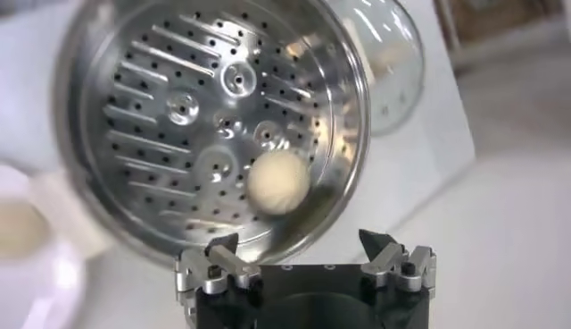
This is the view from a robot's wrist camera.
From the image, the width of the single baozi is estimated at 71 millimetres.
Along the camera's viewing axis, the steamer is 332 millimetres out.
